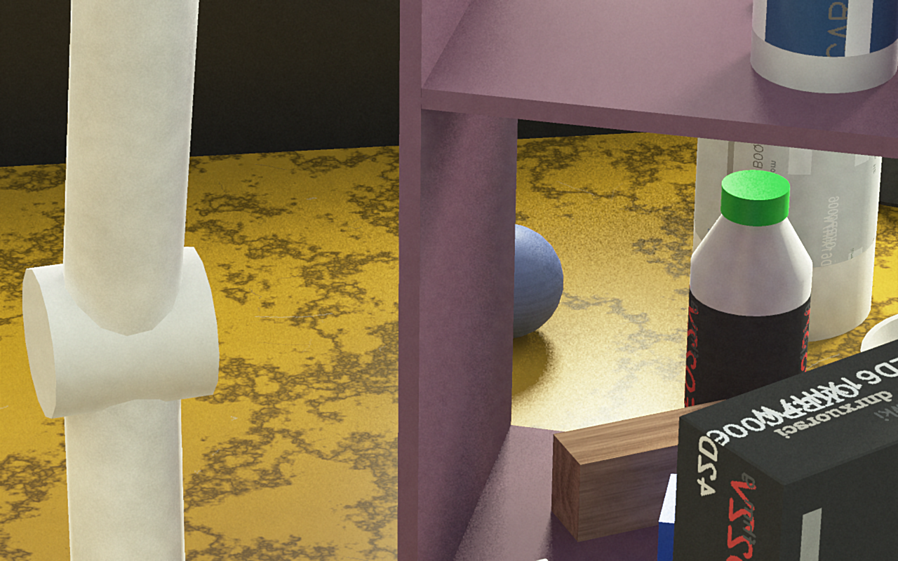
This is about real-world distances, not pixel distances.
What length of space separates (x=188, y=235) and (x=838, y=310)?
0.333 meters

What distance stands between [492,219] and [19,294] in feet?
1.063

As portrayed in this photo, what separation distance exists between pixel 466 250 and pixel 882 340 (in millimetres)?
282

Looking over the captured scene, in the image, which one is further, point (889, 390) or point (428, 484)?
point (428, 484)

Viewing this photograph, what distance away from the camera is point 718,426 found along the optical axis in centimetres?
127.1

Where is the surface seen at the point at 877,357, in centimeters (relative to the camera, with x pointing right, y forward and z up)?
(15.4, 131.7, -2.8)

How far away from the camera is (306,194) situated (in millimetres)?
1884

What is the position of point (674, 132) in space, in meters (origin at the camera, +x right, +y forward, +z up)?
(0.084, 1.365, 0.055)

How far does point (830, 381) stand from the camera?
1.301 metres

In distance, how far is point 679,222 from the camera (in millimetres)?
1860

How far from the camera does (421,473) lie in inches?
57.67

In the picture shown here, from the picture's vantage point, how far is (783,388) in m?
1.296

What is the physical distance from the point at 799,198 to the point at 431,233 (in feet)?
1.081

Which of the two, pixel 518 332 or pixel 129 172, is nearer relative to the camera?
pixel 129 172

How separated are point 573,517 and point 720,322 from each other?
0.117m

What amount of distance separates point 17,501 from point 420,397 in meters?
0.248

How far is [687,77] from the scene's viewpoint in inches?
54.79

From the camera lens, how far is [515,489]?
1.606 metres

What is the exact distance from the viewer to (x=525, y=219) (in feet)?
6.106

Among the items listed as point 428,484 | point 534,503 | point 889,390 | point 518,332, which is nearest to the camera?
point 889,390

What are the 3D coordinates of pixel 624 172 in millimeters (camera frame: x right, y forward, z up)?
(92, 1911, 57)

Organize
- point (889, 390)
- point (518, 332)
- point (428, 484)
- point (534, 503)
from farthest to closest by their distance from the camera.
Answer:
point (518, 332) → point (534, 503) → point (428, 484) → point (889, 390)
